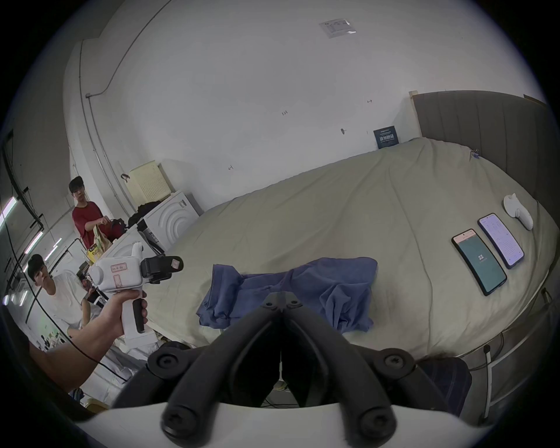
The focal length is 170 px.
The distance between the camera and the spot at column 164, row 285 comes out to 66.3 centimetres.
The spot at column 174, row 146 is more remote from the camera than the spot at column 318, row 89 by 49.4 centimetres.
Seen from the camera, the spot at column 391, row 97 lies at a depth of 75.7 centimetres.
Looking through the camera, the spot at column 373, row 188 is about 54.3 centimetres away.
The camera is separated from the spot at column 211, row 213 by 137.0 centimetres.
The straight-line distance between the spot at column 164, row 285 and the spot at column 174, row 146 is 142.8 centimetres.
